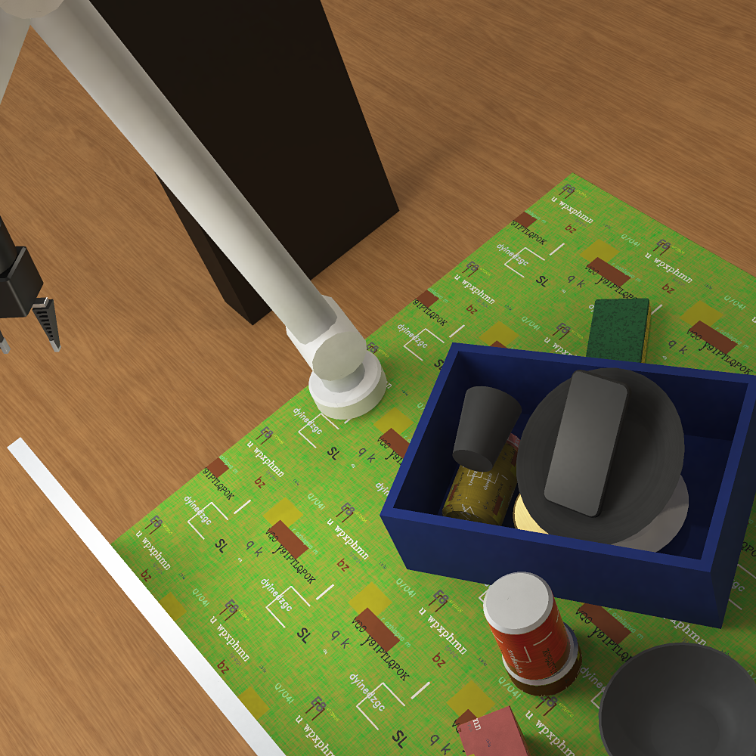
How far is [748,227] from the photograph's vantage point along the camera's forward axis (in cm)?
267.7

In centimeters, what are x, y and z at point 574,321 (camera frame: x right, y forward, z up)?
(26.3, 184.4, 7.5)

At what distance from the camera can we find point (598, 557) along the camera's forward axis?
4.850 ft

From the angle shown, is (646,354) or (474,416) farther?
(646,354)

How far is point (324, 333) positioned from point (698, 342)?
18.79 inches

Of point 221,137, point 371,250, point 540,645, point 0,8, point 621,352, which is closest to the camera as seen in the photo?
point 0,8

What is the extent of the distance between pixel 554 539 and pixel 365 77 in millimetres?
2050

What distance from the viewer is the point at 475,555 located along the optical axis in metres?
1.577

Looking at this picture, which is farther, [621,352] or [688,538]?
[621,352]

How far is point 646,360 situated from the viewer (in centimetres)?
176.9

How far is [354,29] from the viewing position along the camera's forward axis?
346.4 cm

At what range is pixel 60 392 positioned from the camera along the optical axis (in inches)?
115.43

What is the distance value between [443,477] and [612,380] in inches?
11.17

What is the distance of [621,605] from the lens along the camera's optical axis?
1.546m

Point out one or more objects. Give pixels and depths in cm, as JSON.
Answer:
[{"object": "can", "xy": [527, 625], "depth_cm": 141.1}, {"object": "cup", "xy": [484, 427], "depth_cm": 160.7}]

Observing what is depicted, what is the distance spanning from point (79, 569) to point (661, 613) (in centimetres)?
139.9

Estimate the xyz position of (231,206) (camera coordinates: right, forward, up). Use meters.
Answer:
(-0.166, 1.564, 0.194)

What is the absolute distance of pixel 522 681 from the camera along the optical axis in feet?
4.919
